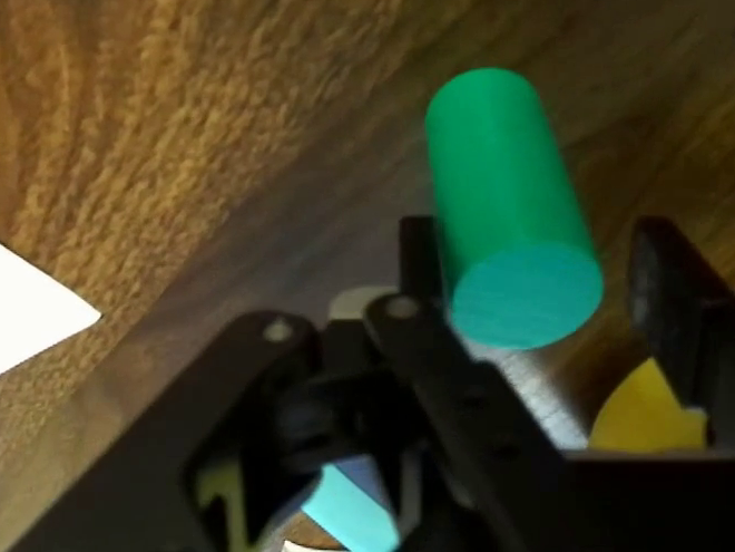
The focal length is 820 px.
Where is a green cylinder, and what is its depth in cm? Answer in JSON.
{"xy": [508, 181], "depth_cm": 15.2}
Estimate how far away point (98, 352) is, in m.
0.24
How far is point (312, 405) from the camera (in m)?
0.12
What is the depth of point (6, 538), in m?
0.30
